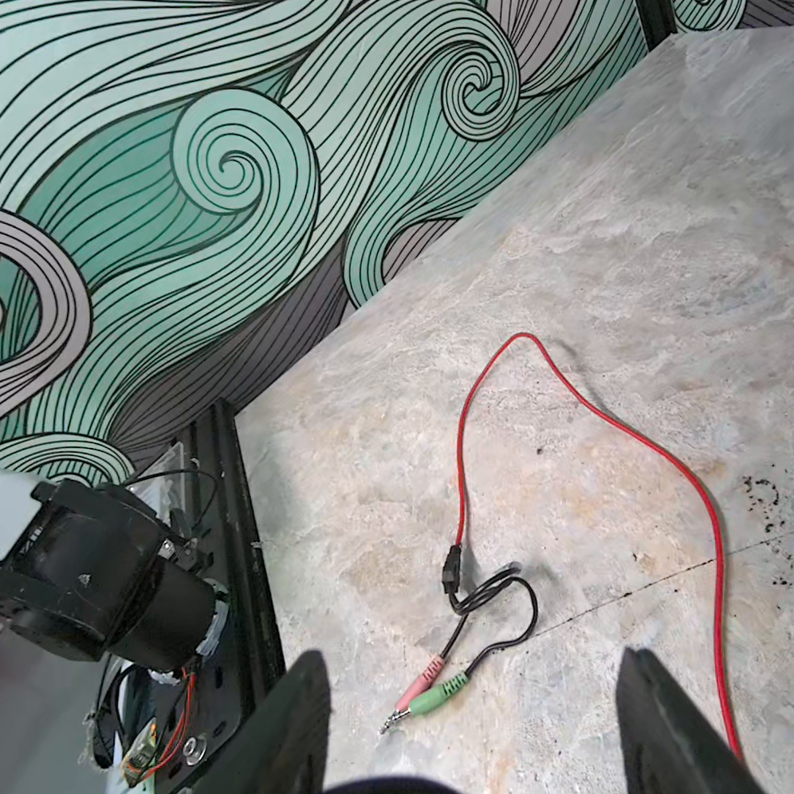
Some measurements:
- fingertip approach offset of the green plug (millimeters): 127
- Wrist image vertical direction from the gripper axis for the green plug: down
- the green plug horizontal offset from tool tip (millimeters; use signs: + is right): -17
